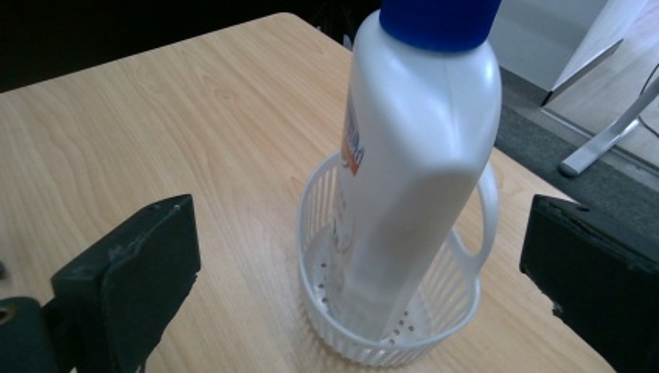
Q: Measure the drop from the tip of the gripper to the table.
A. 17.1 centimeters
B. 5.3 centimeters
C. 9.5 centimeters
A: A
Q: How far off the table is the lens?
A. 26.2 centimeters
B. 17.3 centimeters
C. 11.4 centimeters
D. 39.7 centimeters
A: A
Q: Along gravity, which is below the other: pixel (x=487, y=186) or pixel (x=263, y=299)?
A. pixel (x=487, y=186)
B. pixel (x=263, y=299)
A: B
